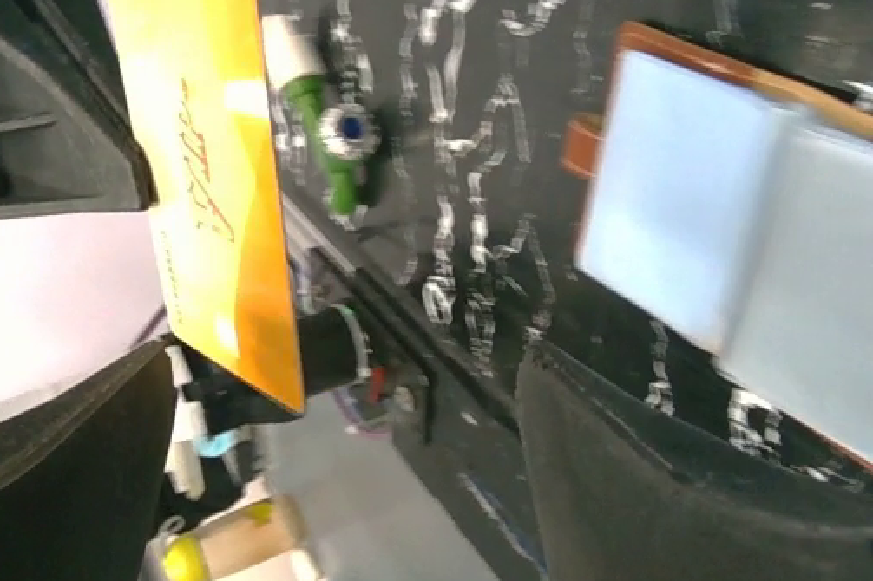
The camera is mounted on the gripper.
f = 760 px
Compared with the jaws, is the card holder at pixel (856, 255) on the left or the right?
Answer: right
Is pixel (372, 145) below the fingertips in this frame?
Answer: no
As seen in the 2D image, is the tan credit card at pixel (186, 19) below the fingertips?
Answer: no
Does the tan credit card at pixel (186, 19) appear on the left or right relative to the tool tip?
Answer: left
